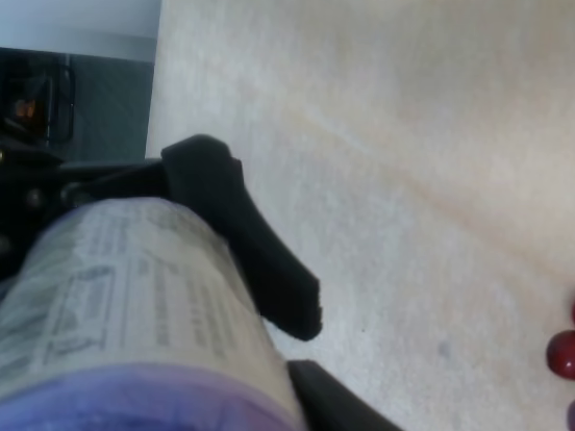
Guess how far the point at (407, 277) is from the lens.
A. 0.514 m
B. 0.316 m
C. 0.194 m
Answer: B. 0.316 m
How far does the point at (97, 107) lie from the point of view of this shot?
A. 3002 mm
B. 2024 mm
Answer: B. 2024 mm
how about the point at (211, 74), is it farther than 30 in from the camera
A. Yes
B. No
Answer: B. No
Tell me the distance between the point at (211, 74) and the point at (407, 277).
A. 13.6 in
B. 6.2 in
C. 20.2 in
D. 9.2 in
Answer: D. 9.2 in
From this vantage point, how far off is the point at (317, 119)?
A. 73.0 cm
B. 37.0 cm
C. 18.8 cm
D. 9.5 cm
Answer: B. 37.0 cm
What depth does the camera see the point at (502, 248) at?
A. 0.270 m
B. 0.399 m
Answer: A. 0.270 m
